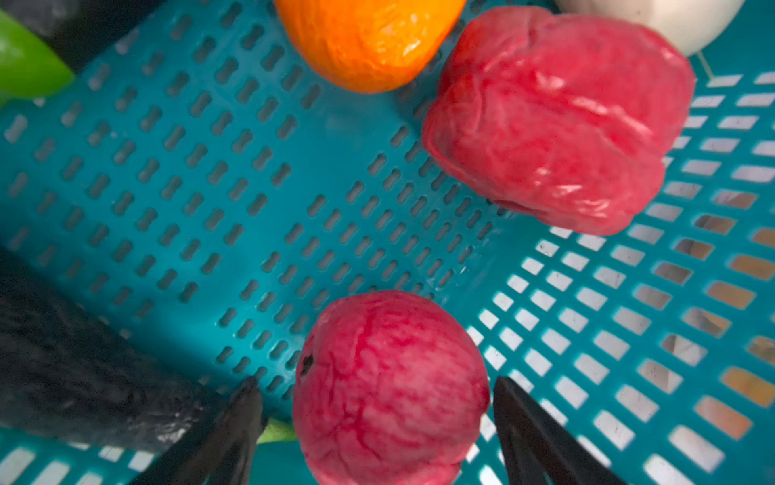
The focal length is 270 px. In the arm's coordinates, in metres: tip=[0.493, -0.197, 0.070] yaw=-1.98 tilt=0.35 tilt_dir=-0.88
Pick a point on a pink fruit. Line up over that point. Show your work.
Pink fruit: at (390, 394)
Going straight down, the gripper lands at: (378, 396)
Gap right in the image ≈ 0.001 m
Gap up in the image ≈ 0.013 m
Image right, in the arm's axes = (cos(yaw), sin(yaw)) = (cos(-1.98), sin(-1.98)) = (-0.398, -0.917)
Image up, in the arm's axes = (-sin(yaw), cos(yaw)) = (0.917, -0.398)
Move = gap right × image right + gap up × image up = 0.001 × (-0.398, -0.917) + 0.013 × (0.917, -0.398) = (0.012, -0.006) m
New position = tip + move = (0.493, -0.197) + (0.012, -0.006) = (0.505, -0.203) m
Length of the move = √(0.012² + (-0.006)²) = 0.013 m
Lined up before the move (within 0.02 m)? 0.013 < 0.02, so yes
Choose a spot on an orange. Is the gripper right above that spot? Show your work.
Orange: at (364, 37)
Going straight down, the gripper lands at: (378, 396)
Gap right in the image ≈ -0.003 m
Gap up in the image ≈ 0.103 m
Image right, in the arm's axes = (cos(yaw), sin(yaw)) = (cos(-1.98), sin(-1.98)) = (-0.398, -0.917)
Image up, in the arm's axes = (-sin(yaw), cos(yaw)) = (0.917, -0.398)
Move = gap right × image right + gap up × image up = -0.003 × (-0.398, -0.917) + 0.103 × (0.917, -0.398) = (0.096, -0.038) m
New position = tip + move = (0.493, -0.197) + (0.096, -0.038) = (0.589, -0.235) m
Length of the move = √(0.096² + (-0.038)²) = 0.103 m
Lined up (within 0.02 m)? 0.103 ≥ 0.02, so no
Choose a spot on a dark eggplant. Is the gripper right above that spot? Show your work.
Dark eggplant: at (63, 369)
Going straight down, the gripper lands at: (378, 396)
Gap right in the image ≈ -0.108 m
Gap up in the image ≈ 0.009 m
Image right, in the arm's axes = (cos(yaw), sin(yaw)) = (cos(-1.98), sin(-1.98)) = (-0.398, -0.917)
Image up, in the arm's axes = (-sin(yaw), cos(yaw)) = (0.917, -0.398)
Move = gap right × image right + gap up × image up = -0.108 × (-0.398, -0.917) + 0.009 × (0.917, -0.398) = (0.051, 0.095) m
New position = tip + move = (0.493, -0.197) + (0.051, 0.095) = (0.544, -0.102) m
Length of the move = √(0.051² + 0.095²) = 0.108 m
Lined up (within 0.02 m)? 0.108 ≥ 0.02, so no
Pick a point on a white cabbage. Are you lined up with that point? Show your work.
White cabbage: at (654, 16)
Going straight down, the gripper lands at: (378, 396)
Gap right in the image ≈ 0.103 m
Gap up in the image ≈ 0.123 m
Image right, in the arm's axes = (cos(yaw), sin(yaw)) = (cos(-1.98), sin(-1.98)) = (-0.398, -0.917)
Image up, in the arm's axes = (-sin(yaw), cos(yaw)) = (0.917, -0.398)
Move = gap right × image right + gap up × image up = 0.103 × (-0.398, -0.917) + 0.123 × (0.917, -0.398) = (0.072, -0.143) m
New position = tip + move = (0.493, -0.197) + (0.072, -0.143) = (0.565, -0.340) m
Length of the move = √(0.072² + (-0.143)²) = 0.160 m
Lined up (within 0.02 m)? 0.160 ≥ 0.02, so no
